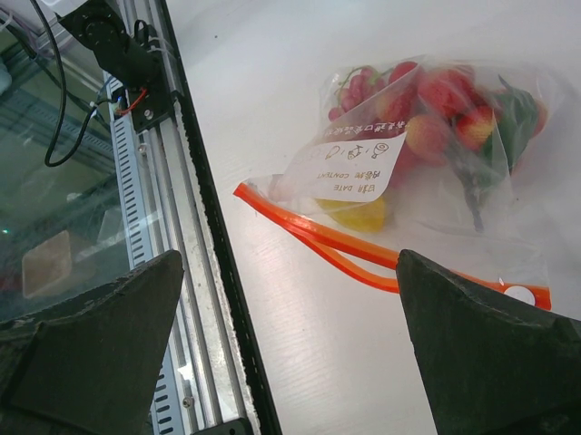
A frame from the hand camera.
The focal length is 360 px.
**Is the gripper pointing at the white label located at (339, 171) tightly enough, meaning within 3 centimetres? Return a boolean.**
false

**How far past the fingertips, in the pointing direction, is the white label located at (339, 171)?**
The approach-axis offset between the TCP and the white label located at (339, 171) is 10 centimetres.

